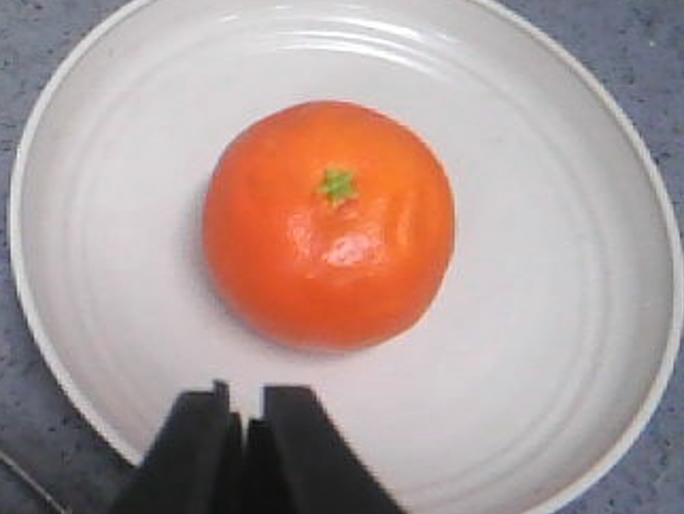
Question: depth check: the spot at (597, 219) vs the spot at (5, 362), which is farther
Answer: the spot at (597, 219)

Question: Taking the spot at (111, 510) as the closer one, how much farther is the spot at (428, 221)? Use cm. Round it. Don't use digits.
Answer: nineteen centimetres

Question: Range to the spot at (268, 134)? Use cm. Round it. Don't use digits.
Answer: twenty-nine centimetres

